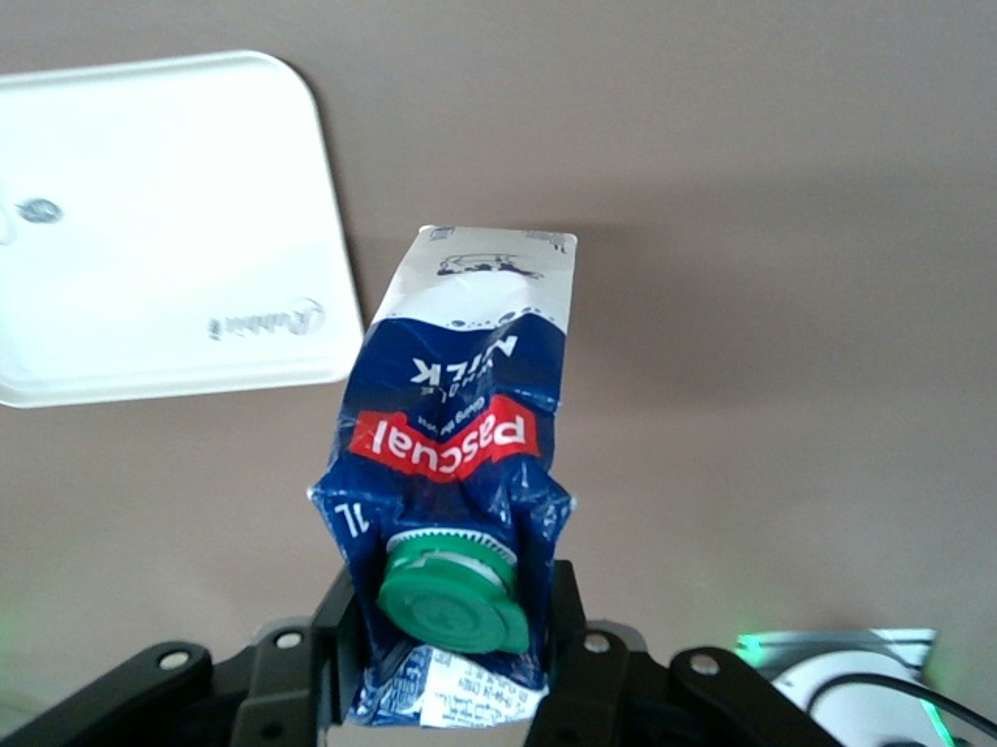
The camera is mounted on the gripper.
Q: Taking max over x of the image's centre point and the tray located at (158, 217), which would be picked, the centre or the object?
A: the centre
Q: Imagine arms parked at each side of the frame. Which arm, left or right, would need to stretch less to reach the tray located at (158, 217)?
A: left
